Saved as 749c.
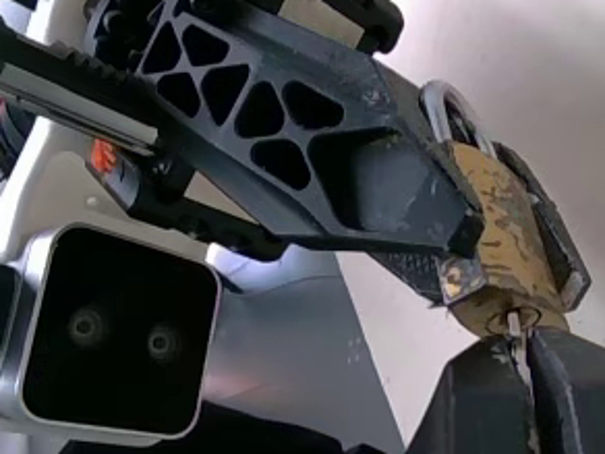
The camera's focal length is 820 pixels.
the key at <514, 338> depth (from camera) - 9.2 cm
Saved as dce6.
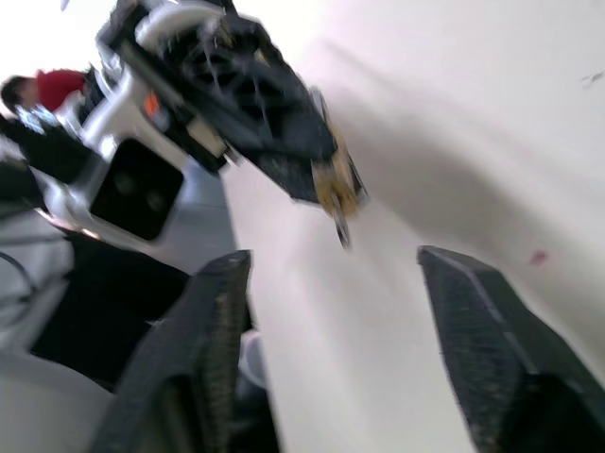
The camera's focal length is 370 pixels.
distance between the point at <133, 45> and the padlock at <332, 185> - 9.4 cm
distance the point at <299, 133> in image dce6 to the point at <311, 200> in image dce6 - 2.5 cm
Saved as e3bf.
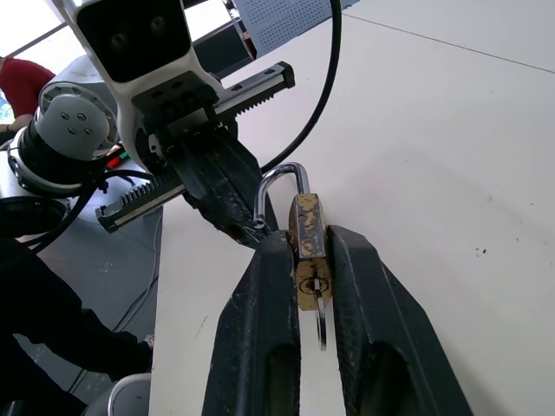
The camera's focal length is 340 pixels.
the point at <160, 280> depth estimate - 30.3 cm
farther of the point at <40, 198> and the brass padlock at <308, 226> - the point at <40, 198>
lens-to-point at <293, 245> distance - 8.9 cm
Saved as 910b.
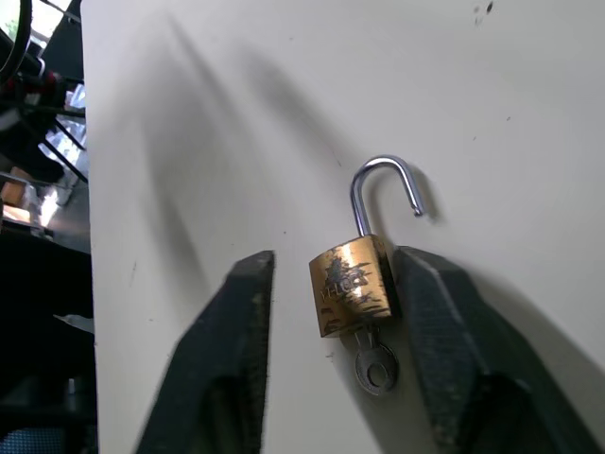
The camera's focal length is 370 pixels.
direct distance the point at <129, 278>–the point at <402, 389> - 15.0 cm
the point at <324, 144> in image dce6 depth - 10.2 cm
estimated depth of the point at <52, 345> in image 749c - 17.4 cm
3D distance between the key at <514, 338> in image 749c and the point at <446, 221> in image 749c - 1.6 cm
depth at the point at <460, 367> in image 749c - 8.2 cm
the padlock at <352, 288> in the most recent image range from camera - 9.4 cm
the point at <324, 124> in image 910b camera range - 13.1 cm
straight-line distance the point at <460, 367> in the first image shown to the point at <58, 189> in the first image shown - 11.9 cm
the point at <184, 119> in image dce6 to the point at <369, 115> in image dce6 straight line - 15.0 cm
